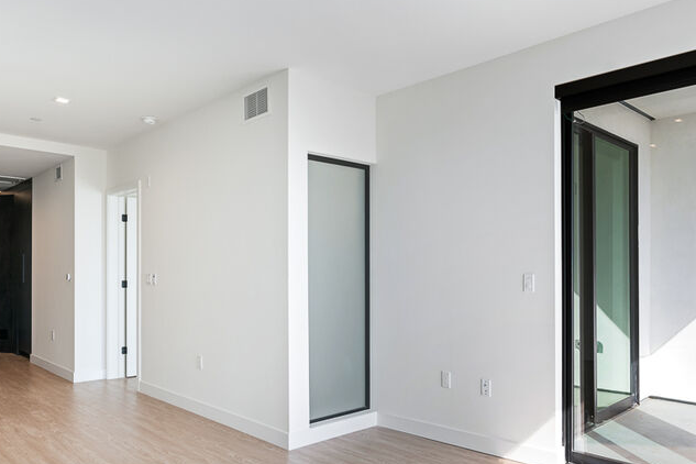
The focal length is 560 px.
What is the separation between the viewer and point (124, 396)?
19.0 ft

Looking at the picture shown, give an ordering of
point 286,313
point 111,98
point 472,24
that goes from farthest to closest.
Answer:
point 111,98
point 286,313
point 472,24

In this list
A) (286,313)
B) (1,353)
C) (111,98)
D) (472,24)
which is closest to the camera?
(472,24)

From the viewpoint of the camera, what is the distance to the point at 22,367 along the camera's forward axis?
7574mm

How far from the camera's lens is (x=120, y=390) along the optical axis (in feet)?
19.9

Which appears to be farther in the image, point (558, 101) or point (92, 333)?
point (92, 333)

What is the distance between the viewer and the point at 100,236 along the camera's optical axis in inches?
270

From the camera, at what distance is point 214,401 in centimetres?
484

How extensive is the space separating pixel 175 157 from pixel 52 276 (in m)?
2.99

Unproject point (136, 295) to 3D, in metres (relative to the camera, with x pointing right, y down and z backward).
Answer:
(-2.51, 0.78, -6.82)

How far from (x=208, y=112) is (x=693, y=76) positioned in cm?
376

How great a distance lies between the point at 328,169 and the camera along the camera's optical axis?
452cm

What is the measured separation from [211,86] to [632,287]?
346cm

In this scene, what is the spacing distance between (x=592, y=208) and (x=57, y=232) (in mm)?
6343

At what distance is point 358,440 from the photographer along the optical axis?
4.16 metres

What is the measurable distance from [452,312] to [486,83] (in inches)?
65.4

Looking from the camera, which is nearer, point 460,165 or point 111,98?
point 460,165

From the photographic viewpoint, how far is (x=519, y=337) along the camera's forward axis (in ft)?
12.0

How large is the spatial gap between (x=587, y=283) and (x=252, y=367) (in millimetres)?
2583

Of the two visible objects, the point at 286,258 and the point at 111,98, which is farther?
the point at 111,98

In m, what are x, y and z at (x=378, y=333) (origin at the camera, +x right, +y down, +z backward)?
(0.27, 0.86, -4.64)

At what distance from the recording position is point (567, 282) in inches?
137

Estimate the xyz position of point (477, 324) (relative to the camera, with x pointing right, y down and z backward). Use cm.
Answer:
(93, 67, -390)
